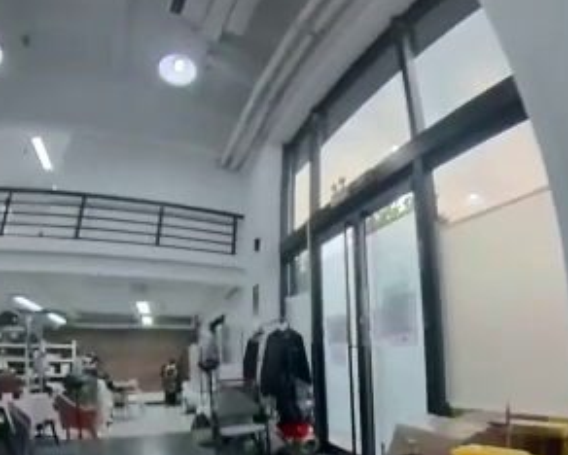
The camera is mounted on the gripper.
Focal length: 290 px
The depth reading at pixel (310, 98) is 4.41 metres.
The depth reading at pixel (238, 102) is 5.90 metres.
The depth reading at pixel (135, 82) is 5.75 metres.
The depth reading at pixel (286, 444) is 2.50 metres.
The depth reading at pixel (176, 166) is 5.92 metres.
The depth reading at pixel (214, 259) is 5.25 metres.
